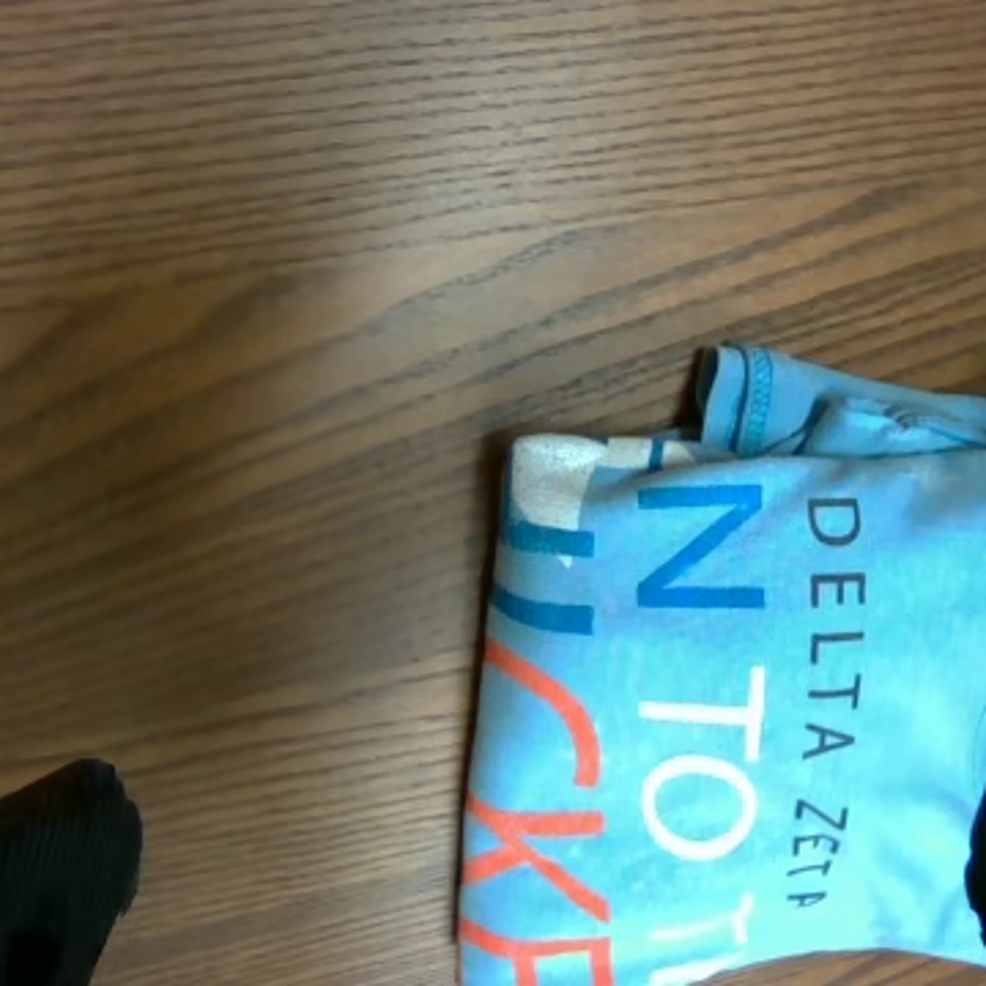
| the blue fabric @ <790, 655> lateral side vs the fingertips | Right |
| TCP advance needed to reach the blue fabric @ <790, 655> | 13.1 cm |
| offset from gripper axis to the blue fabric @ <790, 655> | 6.6 cm to the right / 7.6 cm down |
